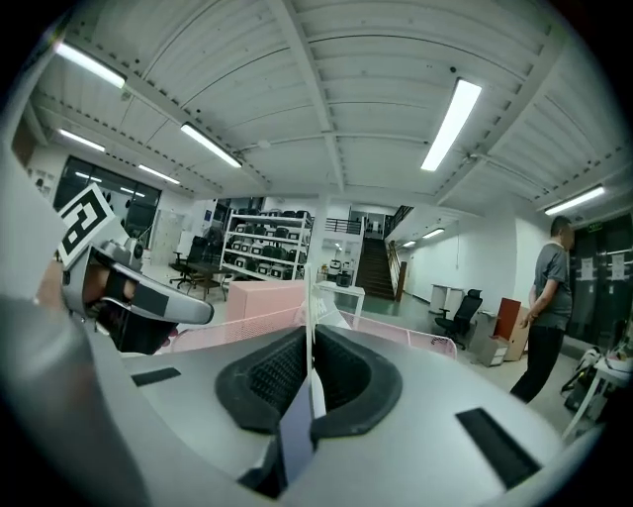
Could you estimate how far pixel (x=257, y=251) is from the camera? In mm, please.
That's 3232 mm.
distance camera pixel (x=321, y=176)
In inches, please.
The depth is 116.6 in.
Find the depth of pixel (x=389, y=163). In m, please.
The camera is 2.073 m from pixel (x=389, y=163).
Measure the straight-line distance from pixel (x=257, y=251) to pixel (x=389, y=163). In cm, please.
My estimate is 308.1 cm.
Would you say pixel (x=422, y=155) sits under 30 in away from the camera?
No.
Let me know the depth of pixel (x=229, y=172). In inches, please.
125.3 in from the camera.
